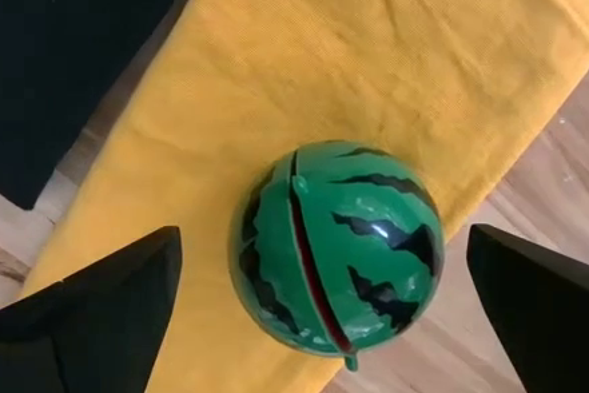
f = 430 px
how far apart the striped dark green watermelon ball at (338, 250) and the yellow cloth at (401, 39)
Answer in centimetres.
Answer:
7.3 cm.
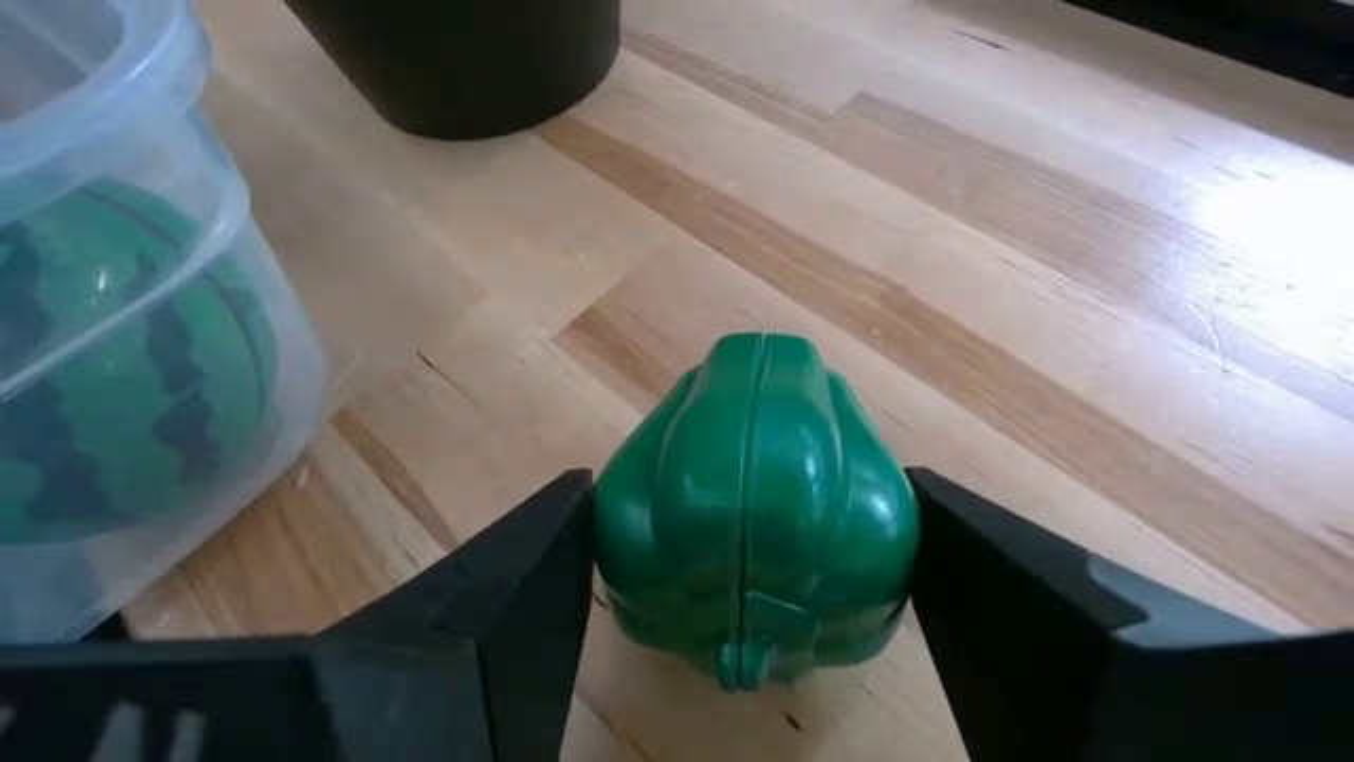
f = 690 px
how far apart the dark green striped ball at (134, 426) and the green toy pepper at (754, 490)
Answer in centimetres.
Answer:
9.3 cm.
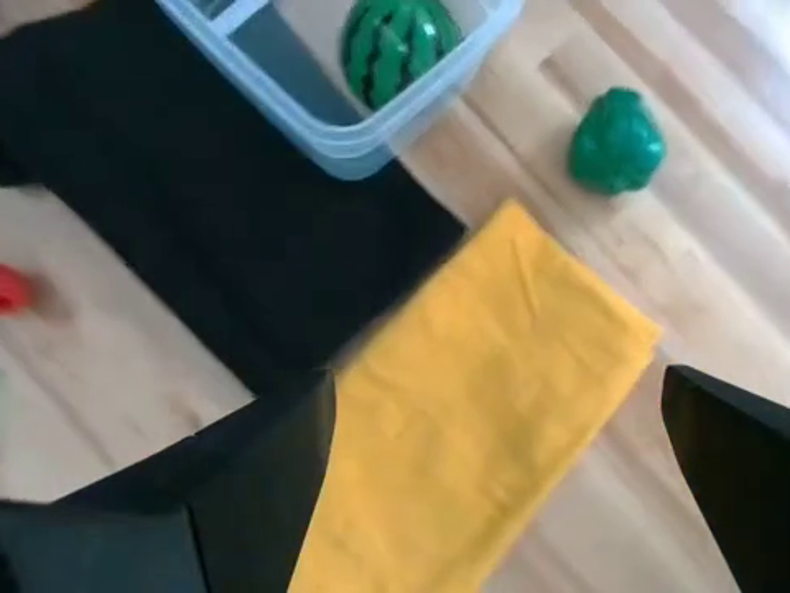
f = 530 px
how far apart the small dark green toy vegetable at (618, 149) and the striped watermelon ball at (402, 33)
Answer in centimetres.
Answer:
11.7 cm.
